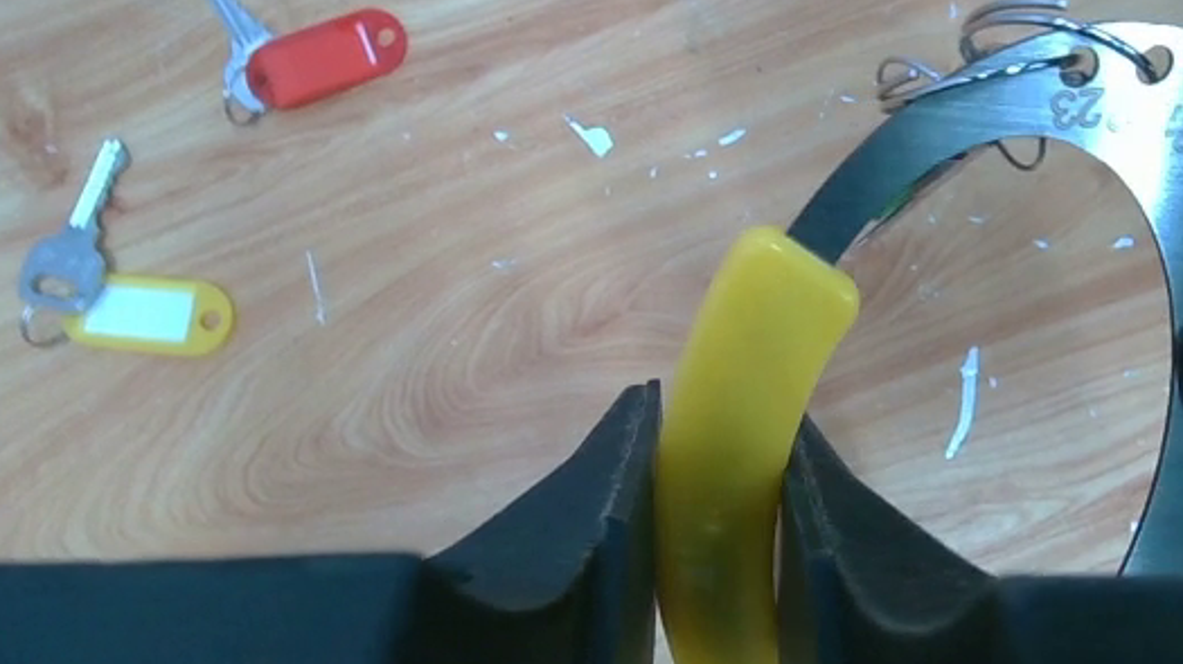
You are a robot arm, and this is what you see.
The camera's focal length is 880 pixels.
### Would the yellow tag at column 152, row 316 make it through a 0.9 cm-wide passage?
no

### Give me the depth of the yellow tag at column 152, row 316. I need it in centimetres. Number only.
25.4

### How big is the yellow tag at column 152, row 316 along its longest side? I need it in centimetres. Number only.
4.2

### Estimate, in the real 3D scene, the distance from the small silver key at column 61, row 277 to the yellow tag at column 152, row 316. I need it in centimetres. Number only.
2.9

